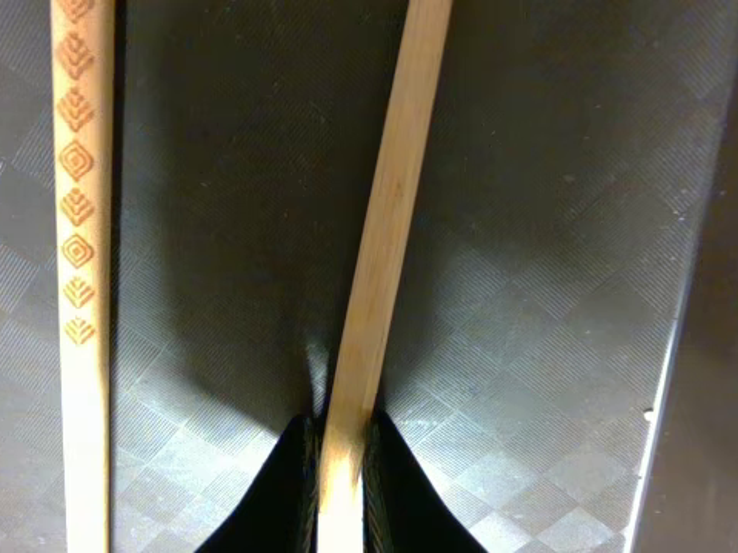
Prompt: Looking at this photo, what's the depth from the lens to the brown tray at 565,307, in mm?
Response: 90 millimeters.

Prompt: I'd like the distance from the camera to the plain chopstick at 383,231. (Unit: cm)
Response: 8.2 centimeters.

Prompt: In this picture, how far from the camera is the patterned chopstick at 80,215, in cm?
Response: 7.7 centimeters.

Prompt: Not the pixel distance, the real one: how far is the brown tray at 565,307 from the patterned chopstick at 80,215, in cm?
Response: 8.3 centimeters.

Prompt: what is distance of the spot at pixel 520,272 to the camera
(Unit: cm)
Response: 8.7 centimeters.

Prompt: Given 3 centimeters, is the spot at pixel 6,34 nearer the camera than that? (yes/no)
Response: No.

